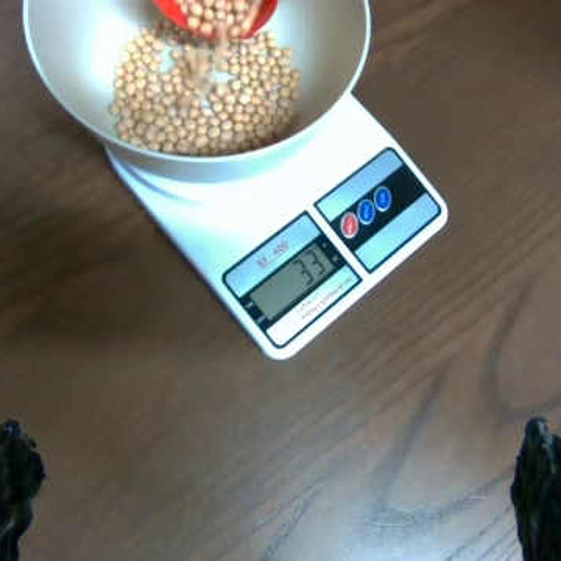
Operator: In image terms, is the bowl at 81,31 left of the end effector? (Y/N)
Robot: Y
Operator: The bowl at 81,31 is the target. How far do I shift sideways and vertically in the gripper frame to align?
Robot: Move 4.2 in left and 2.9 in up.
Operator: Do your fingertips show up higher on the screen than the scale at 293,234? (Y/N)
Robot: N.
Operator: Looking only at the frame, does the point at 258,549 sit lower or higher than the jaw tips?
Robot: The point at 258,549 is lower in the frame.
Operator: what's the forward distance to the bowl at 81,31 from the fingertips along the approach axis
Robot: Something like 9.1 in.
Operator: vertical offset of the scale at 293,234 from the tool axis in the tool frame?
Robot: Shift 1.4 in down.
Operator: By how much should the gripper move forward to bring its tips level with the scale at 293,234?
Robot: 8.5 in ahead.
